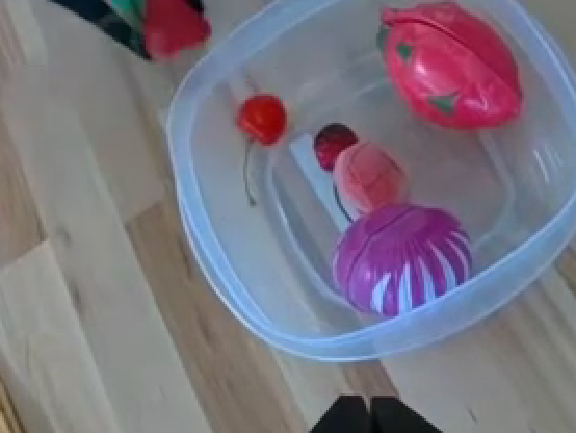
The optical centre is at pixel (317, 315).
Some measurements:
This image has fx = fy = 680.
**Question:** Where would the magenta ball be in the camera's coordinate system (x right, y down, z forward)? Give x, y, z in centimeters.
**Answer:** (3.5, -2.1, 26.2)

